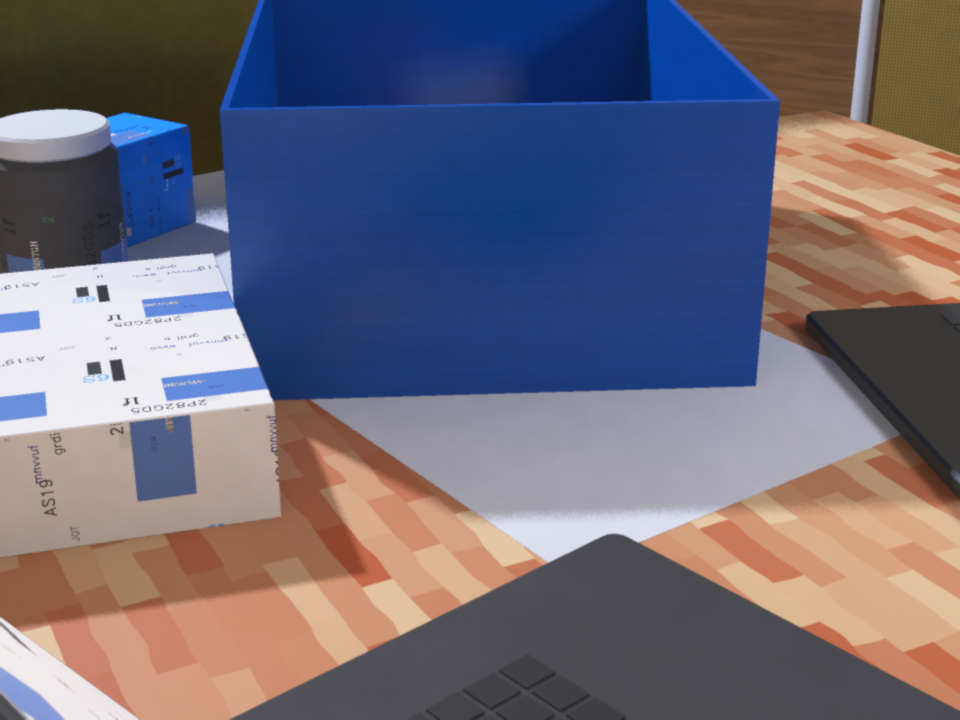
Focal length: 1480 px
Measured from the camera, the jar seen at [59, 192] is 93.1 centimeters away.
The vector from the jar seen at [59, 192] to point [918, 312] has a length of 54.9 centimeters.
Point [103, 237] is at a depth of 96.0 centimeters.
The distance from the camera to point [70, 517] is 69.4 centimeters.
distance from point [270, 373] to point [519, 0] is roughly 45.5 centimeters
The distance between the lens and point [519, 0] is 116.0 centimeters.
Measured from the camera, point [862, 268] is 105.0 centimeters away.
